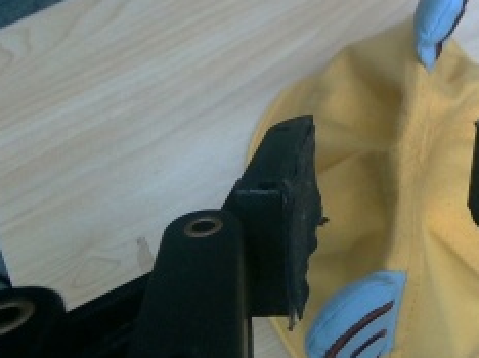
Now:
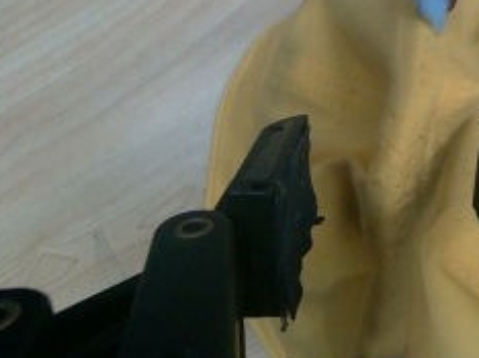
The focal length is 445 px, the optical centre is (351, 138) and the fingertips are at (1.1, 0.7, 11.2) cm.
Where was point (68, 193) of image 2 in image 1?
[118, 206]
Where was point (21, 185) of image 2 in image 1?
[78, 198]
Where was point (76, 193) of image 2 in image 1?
[125, 206]
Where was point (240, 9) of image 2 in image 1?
[271, 68]
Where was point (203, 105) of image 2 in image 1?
[237, 139]
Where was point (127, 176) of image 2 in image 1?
[170, 194]
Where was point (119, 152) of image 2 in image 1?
[165, 174]
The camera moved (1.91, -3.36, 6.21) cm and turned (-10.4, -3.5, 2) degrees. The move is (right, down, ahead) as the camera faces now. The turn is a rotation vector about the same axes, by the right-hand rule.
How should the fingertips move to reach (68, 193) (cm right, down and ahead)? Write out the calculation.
Match in image 1: (118, 206)
Lens distortion: small
Corrected for the turn = (118, 206) rotated by (10.4, 3.5, -2) degrees = (155, 131)
Parallax in x = 155 - 68 = 87 px
Pixels from centre = 155 - 351 = -196 px
Depth = (focal length × move right - pixels from centre × move ahead) / parallax = (445 × 1.91 - (-196) × 6.21) / 87 = (849.95 - (-1217.16)) / 87 = 2067.11 / 87 = 23.8 cm
Right of the camera ≈ -15.3 cm
Down from the camera ≈ 3.0 cm
Offset = (right, down, depth) - fingertips = (-15.3, 3.0, 23.8) - (1.1, 0.7, 11.2) = (-16.4, 2.3, 12.6) cm
Would the fingertips close on that exact spot? no
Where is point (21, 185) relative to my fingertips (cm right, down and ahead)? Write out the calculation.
Match in image 1: (78, 198)
Lens distortion: small
Corrected for the turn = (78, 198) rotated by (10.4, 3.5, -2) degrees = (117, 125)
Parallax in x = 117 - 21 = 96 px
Pixels from centre = 117 - 351 = -234 px
Depth = (focal length × move right - pixels from centre × move ahead) / parallax = (445 × 1.91 - (-234) × 6.21) / 96 = (849.95 - (-1453.14)) / 96 = 2303.09 / 96 = 24.0 cm
Right of the camera ≈ -18.1 cm
Down from the camera ≈ 2.5 cm
Offset = (right, down, depth) - fingertips = (-18.1, 2.5, 24.0) - (1.1, 0.7, 11.2) = (-19.2, 1.8, 12.8) cm
Would the fingertips close on that exact spot? no
